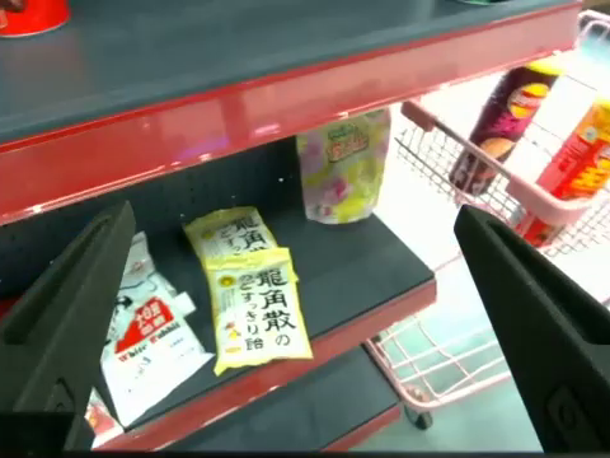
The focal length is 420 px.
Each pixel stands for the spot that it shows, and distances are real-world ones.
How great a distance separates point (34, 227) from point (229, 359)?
1.103 feet

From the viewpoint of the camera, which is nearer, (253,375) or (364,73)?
(364,73)

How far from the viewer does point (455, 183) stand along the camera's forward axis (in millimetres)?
687

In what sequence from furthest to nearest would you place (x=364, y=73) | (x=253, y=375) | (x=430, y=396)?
(x=430, y=396)
(x=253, y=375)
(x=364, y=73)

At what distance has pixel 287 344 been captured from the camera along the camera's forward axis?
22.06 inches

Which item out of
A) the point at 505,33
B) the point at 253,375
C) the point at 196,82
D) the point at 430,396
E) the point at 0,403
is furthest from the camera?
the point at 430,396

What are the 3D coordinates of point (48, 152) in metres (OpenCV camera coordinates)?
(-0.140, -0.042, 0.215)

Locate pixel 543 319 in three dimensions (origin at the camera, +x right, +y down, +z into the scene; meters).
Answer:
(0.050, 0.019, 0.093)

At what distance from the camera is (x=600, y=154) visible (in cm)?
52.1

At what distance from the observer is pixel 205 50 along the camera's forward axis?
27.6 centimetres

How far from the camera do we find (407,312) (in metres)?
0.68

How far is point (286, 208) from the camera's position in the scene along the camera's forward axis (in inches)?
30.31

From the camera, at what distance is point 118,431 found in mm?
482

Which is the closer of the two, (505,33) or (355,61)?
(355,61)

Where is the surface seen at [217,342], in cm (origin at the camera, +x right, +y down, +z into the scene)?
(-11.9, 15.5, 55.5)

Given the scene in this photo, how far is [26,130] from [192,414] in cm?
42.8

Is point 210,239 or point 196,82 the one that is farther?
point 210,239

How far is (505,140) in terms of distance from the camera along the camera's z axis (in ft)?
2.06

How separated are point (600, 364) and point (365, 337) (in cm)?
58.7

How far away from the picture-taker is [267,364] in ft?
1.83

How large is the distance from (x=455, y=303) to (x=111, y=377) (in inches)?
41.52

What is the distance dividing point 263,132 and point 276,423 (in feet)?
2.53
